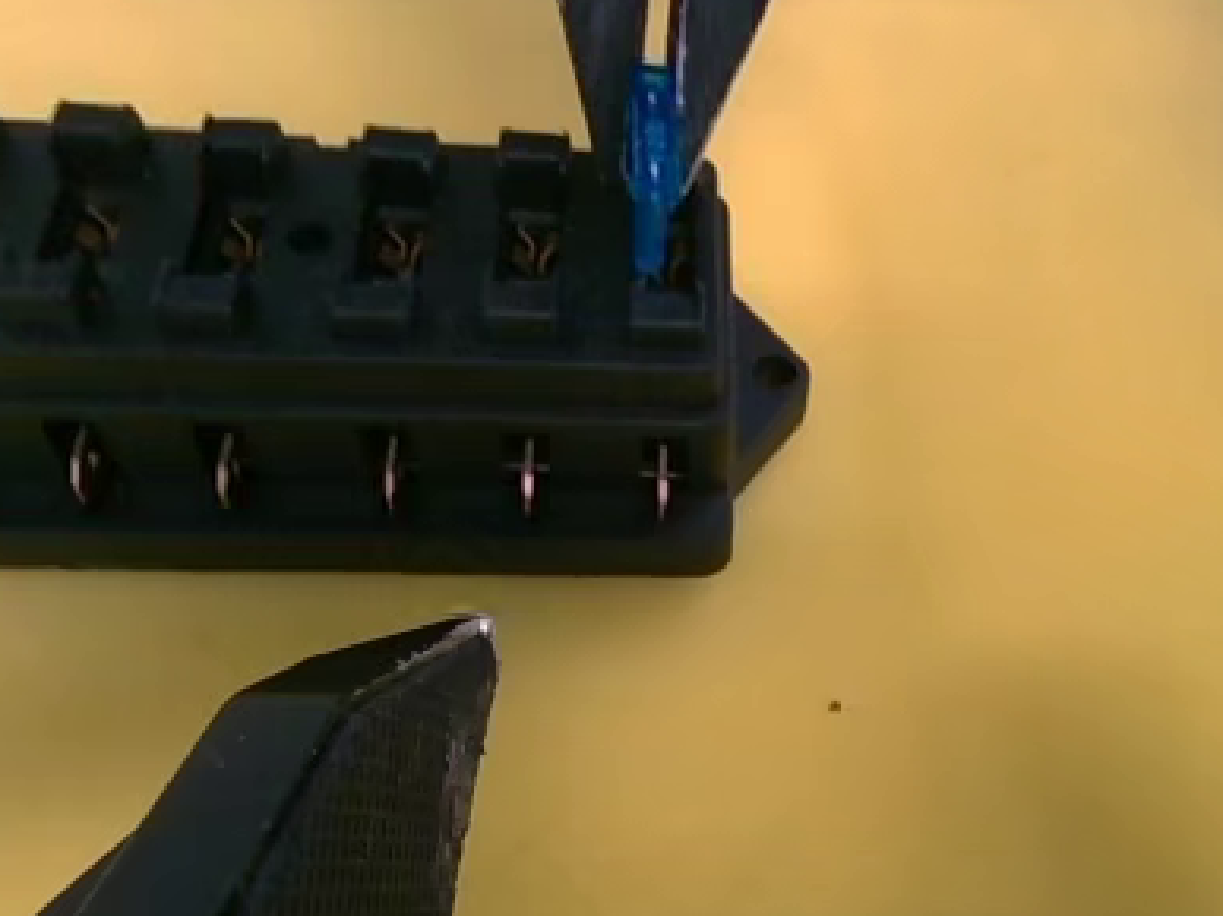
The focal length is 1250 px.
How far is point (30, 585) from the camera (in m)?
0.142
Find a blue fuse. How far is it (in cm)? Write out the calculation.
Position in the image: (655, 172)
Edges: (652, 67), (652, 276)
Span in pixels = 276 - 67 = 209 px
Real span ≈ 2.1 cm
Depth = focal length * real span / span in pixels = 1250 * 2.1 / 209 = 12.6 cm
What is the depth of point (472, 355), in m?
0.126
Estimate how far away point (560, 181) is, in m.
0.137
